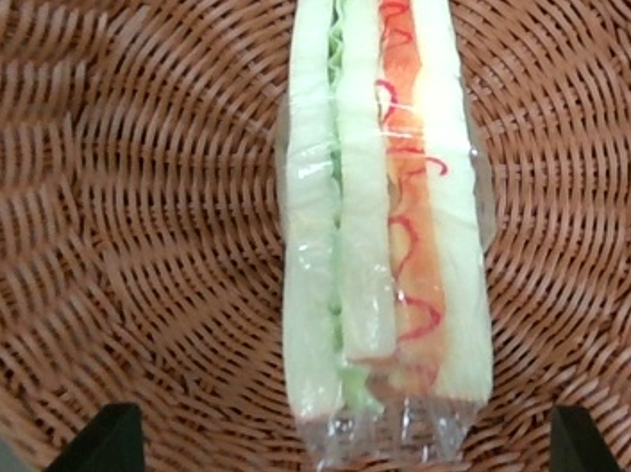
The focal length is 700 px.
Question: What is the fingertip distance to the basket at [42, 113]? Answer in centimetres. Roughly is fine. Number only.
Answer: 17

